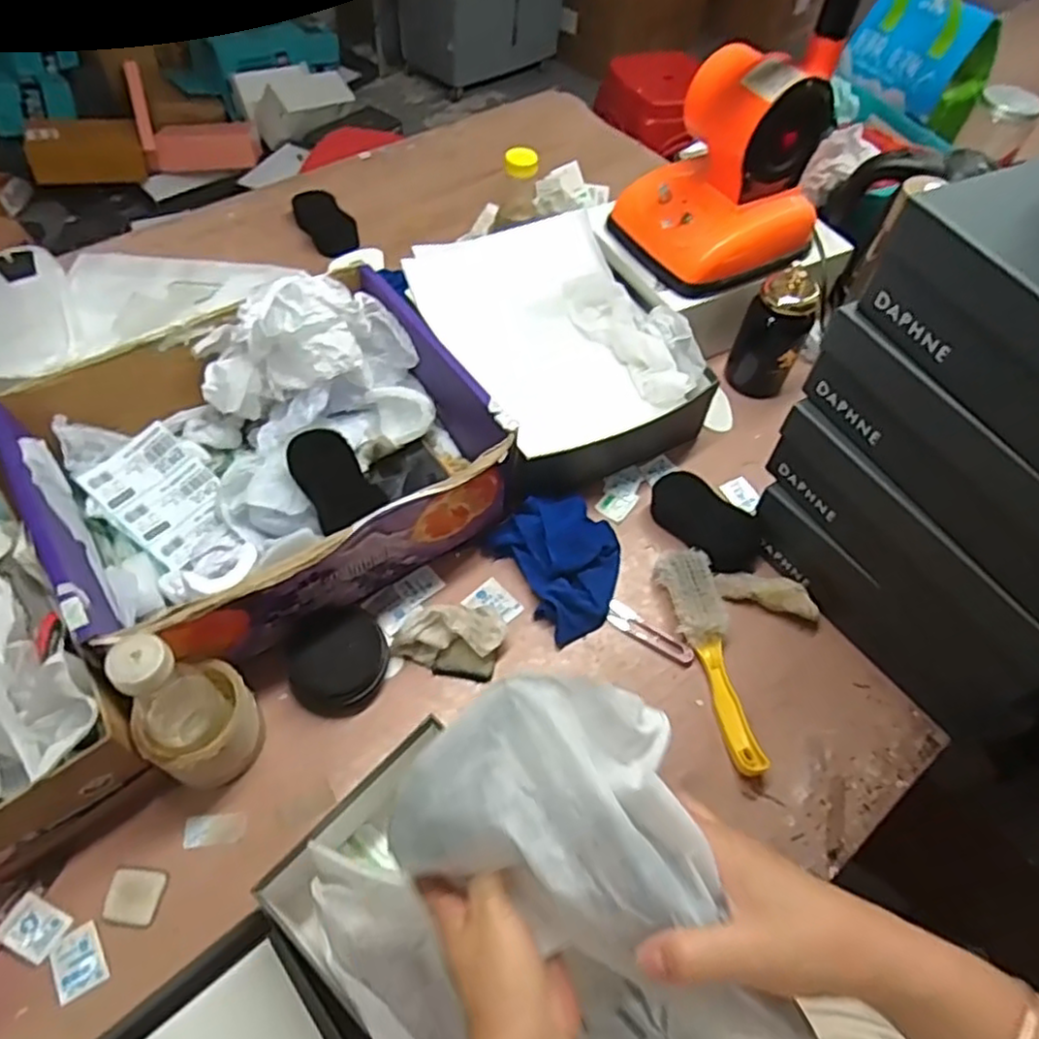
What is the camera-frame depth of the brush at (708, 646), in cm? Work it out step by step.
Opposite edges: (673, 551), (759, 778)
Physical size across the line of sight ≈ 23.6 cm
Size in the image = sqrt((759 - 673)^2 + (778 - 551)^2) = 243 px
Focal length ≈ 710 px
Depth = focal length * physical size / size in the image = 710 * 23.6 / 243 = 69.0 cm
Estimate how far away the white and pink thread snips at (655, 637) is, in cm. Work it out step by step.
Opposite edges: (609, 608), (691, 664)
Physical size across the line of sight ≈ 10.1 cm
Size in the image = sqrt((691 - 609)^2 + (664 - 608)^2) = 99 px
Depth = focal length * physical size / size in the image = 710 * 10.1 / 99 = 72.4 cm
